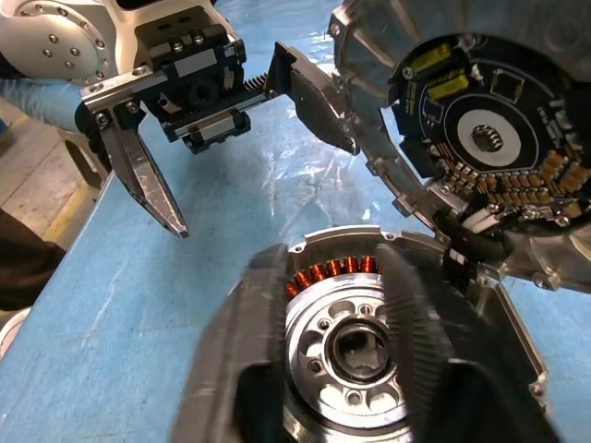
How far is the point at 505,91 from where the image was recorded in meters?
0.071

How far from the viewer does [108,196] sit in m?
0.262

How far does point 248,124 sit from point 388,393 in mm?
148

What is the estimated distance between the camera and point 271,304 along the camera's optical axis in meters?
0.070

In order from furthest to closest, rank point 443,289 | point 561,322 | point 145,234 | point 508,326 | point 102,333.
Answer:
point 145,234 > point 102,333 > point 561,322 > point 508,326 > point 443,289

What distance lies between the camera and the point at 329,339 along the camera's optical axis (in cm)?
10.1

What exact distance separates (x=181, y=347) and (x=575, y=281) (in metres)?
0.145

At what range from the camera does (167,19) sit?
167 millimetres

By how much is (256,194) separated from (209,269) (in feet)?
0.204

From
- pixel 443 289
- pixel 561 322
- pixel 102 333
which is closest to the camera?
pixel 443 289

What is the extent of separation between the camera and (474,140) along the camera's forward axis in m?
0.085

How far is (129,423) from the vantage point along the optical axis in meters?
0.141

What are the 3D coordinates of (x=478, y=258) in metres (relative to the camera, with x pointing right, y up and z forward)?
(0.054, -0.011, 0.103)

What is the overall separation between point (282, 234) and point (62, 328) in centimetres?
12.2

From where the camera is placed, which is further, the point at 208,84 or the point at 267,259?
the point at 208,84

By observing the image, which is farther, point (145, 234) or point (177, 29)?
point (145, 234)

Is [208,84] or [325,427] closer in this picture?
[325,427]

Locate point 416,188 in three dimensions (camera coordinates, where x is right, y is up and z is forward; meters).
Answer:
(0.038, 0.010, 0.110)

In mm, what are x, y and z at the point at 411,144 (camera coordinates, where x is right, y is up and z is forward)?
(34, 22, 103)

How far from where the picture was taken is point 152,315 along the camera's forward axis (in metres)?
0.176

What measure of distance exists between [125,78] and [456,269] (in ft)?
0.500

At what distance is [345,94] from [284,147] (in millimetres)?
167

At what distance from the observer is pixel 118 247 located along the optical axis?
218mm
